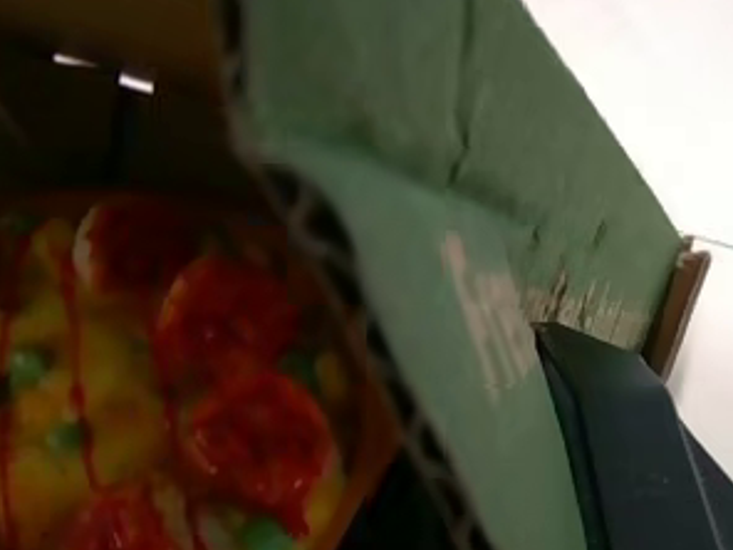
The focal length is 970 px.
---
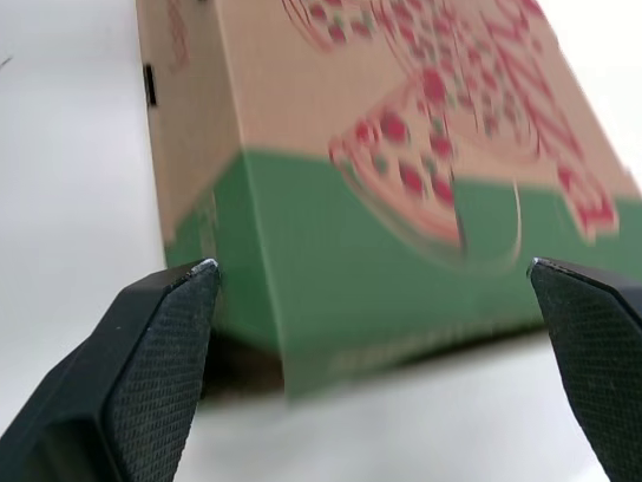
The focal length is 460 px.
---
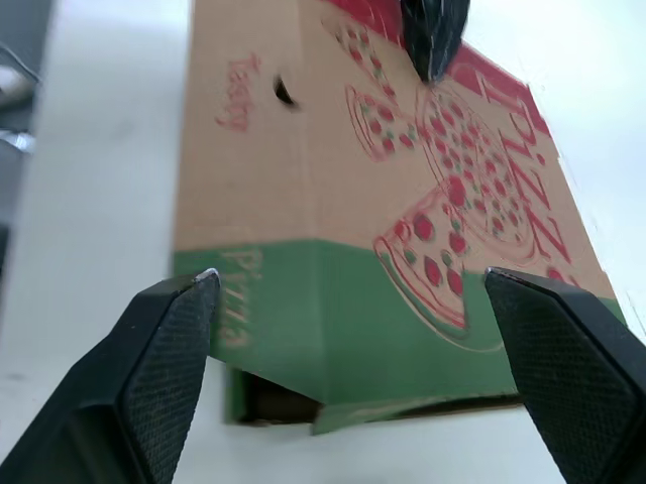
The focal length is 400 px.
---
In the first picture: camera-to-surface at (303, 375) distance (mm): 208
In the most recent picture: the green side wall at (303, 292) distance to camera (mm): 111
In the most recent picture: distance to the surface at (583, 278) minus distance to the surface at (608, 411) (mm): 158
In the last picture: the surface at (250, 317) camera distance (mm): 108
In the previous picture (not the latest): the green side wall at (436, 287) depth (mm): 118
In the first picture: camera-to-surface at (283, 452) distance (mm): 190
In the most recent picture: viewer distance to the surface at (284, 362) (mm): 102
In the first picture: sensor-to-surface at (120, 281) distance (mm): 231
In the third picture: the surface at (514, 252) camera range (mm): 186
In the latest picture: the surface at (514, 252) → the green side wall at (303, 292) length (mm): 122
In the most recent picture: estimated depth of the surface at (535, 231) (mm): 207
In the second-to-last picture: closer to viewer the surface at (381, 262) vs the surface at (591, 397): surface at (591, 397)
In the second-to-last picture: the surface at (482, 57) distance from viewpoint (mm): 196
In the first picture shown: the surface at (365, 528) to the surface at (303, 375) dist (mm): 138
